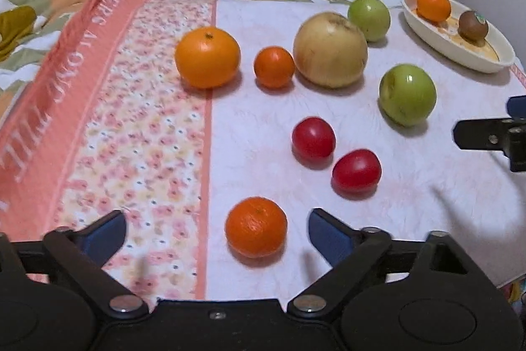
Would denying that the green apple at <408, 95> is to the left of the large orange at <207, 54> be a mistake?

no

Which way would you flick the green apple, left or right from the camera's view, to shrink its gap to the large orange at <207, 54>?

left

